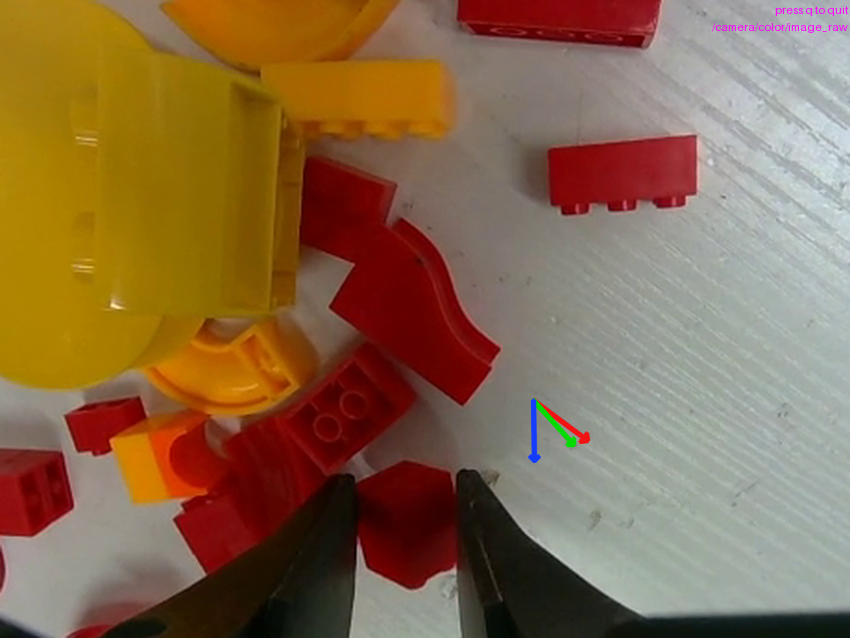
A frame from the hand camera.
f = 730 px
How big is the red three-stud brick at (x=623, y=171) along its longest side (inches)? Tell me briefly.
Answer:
About 1.0 inches.
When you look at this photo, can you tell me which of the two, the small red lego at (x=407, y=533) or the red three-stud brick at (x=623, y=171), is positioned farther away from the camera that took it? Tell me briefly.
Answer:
The more distant is the small red lego.
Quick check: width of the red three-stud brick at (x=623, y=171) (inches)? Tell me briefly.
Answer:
0.4 inches or so.
